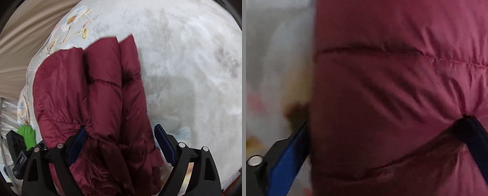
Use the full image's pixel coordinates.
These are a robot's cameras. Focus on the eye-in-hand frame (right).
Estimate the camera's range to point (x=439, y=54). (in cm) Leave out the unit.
7.9
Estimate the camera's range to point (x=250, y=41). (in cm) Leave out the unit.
11.1
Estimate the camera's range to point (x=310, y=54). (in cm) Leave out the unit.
12.7
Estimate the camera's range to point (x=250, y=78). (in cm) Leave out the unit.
11.3
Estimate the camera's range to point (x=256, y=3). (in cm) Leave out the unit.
10.8
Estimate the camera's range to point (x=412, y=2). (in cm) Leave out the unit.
7.3
